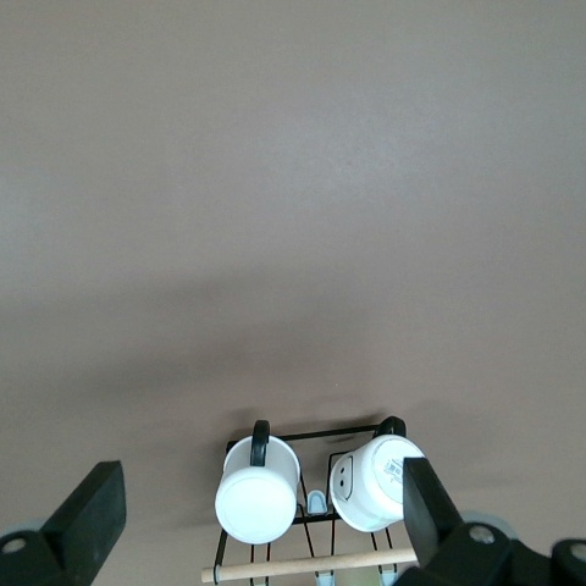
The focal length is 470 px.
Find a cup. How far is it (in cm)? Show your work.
Pixel: (256, 501)
Edge pixels: (247, 542), (272, 436)
Span in pixels = √((272 − 247)² + (542 − 436)²) = 109 px
Actual span ≈ 12.1 cm
Distance from the camera = focal length × actual span / span in pixels = 470 × 12.1 / 109 = 52.2 cm
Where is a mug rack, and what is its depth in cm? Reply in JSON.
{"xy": [388, 558], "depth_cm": 51.8}
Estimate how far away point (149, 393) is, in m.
0.633
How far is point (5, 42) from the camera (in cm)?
54.5
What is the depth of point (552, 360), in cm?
62.7
